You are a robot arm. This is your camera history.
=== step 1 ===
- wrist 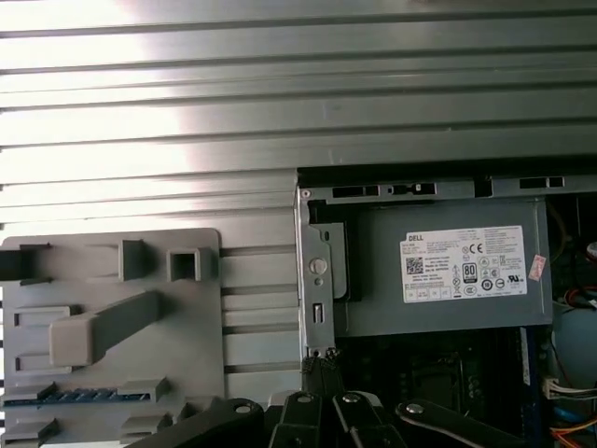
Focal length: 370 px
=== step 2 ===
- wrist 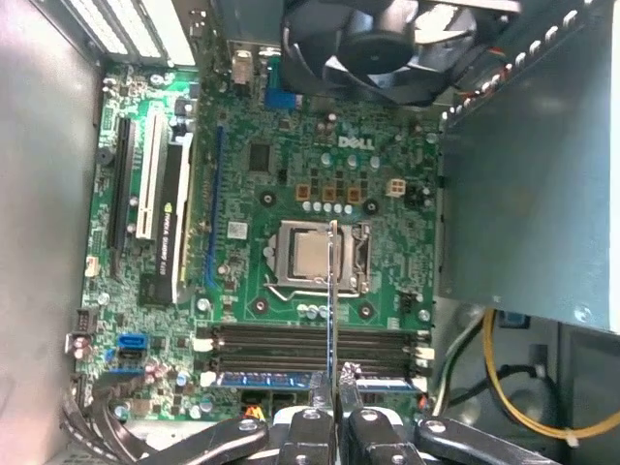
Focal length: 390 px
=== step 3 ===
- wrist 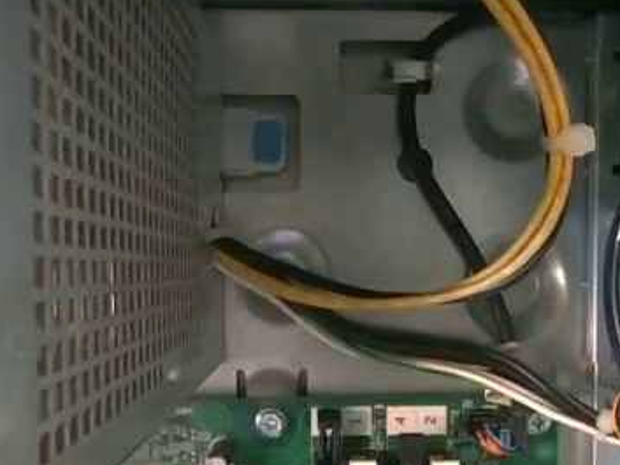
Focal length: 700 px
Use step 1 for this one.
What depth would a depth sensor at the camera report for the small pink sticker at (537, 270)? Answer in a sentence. The estimated depth of the small pink sticker at (537, 270) from the camera is 23 cm.
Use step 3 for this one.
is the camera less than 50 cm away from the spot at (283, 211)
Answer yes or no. yes
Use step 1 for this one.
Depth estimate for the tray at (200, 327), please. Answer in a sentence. The distance between the camera and the tray at (200, 327) comes out to 37 cm.
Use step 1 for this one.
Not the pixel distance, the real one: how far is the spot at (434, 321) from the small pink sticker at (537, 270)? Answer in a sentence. The segment joining the spot at (434, 321) and the small pink sticker at (537, 270) has a length of 7 cm.
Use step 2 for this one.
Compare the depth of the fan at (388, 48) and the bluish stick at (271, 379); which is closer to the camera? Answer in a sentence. Of the fan at (388, 48) and the bluish stick at (271, 379), the shallower in depth is the fan.
